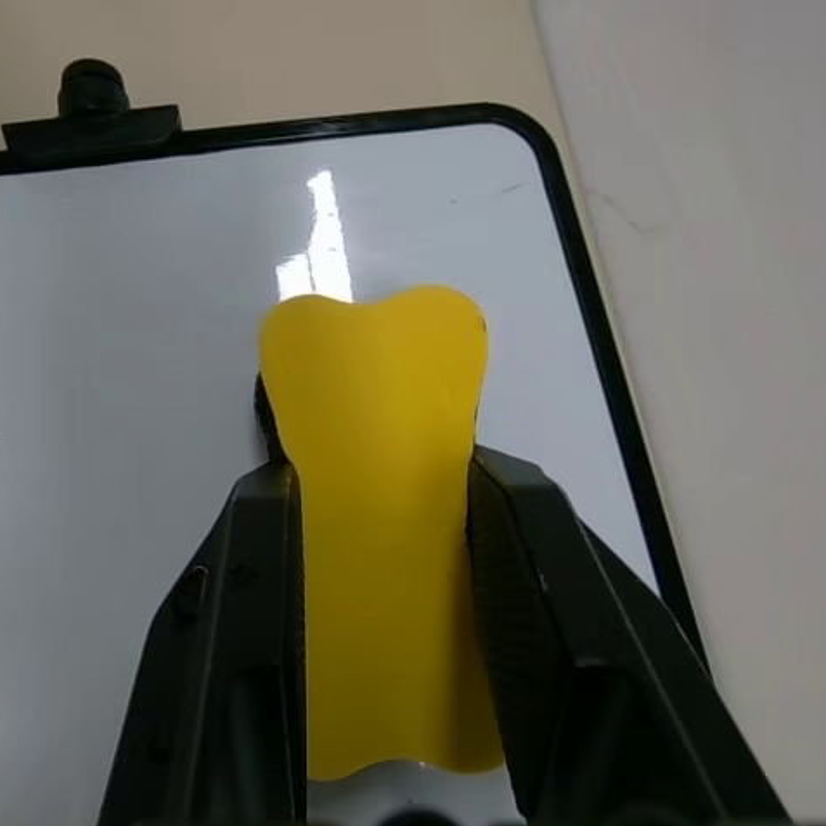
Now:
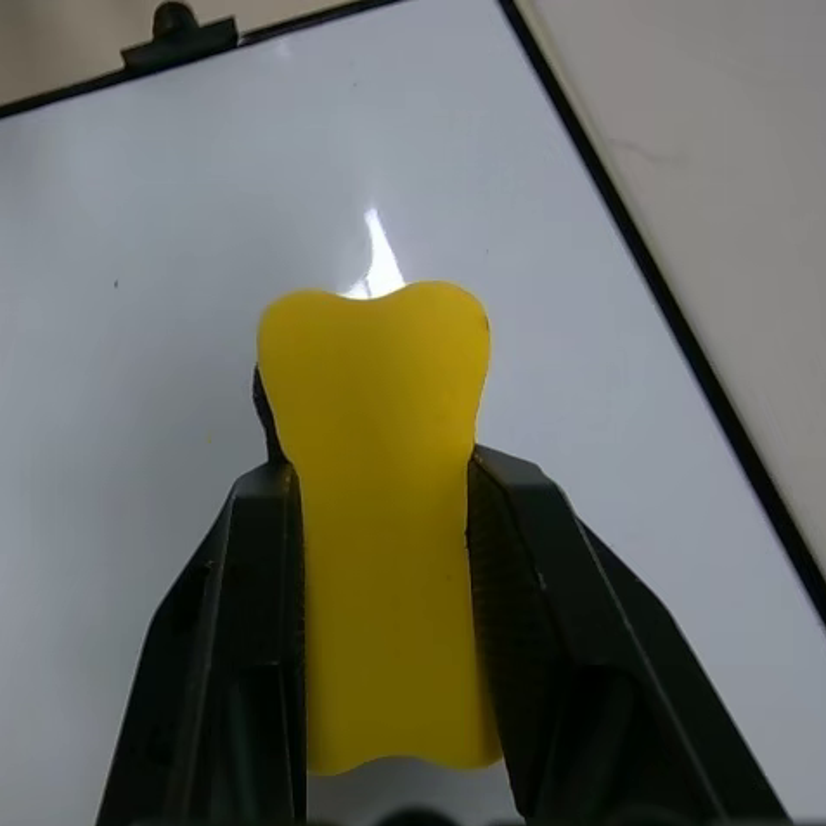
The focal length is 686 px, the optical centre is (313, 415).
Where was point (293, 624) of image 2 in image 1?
on the gripper
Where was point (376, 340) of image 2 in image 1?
moved
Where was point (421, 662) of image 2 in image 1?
moved
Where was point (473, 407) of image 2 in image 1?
moved
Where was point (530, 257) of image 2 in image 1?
hidden
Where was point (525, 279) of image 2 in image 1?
hidden
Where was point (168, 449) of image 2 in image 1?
out of view
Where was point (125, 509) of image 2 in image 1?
out of view
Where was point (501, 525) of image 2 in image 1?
on the gripper
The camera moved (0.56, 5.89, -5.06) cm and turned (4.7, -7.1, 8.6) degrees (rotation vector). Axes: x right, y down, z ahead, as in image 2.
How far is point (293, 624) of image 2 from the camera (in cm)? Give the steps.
In image 1: it moves with the camera, so can't triangulate
Depth ≈ 6.5 cm
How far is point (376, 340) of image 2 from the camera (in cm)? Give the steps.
In image 1: it moved, so can't triangulate
Depth ≈ 9.6 cm
